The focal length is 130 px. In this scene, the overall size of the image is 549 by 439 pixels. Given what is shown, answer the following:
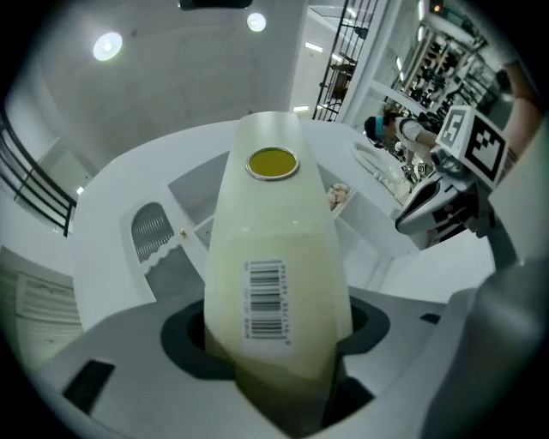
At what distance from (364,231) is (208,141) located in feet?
4.973

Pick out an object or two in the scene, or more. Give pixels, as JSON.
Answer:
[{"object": "round yellow sticker", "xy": [272, 162]}, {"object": "barcode", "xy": [265, 300]}]

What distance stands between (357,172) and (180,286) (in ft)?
4.684

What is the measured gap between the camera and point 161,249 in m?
0.349

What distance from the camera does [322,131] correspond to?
1368 mm

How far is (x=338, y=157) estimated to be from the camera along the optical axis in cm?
111.2

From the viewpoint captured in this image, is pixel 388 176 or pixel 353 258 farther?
pixel 388 176

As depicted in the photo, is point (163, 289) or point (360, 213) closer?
point (163, 289)

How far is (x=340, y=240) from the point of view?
72.0 cm

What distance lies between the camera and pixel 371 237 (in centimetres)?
68.8

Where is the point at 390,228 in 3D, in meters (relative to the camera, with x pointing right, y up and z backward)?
(0.624, -0.049, -0.562)

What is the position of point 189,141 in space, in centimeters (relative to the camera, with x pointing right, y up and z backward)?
(-87.5, 79.3, -106.1)

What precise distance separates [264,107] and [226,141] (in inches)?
145.03

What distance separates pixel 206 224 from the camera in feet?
1.420

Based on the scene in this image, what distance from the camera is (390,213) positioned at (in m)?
0.831

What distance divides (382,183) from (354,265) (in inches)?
37.45

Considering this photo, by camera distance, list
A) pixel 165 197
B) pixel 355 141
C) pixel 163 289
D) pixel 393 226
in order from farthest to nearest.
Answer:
pixel 355 141
pixel 393 226
pixel 165 197
pixel 163 289

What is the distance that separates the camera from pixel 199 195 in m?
0.680
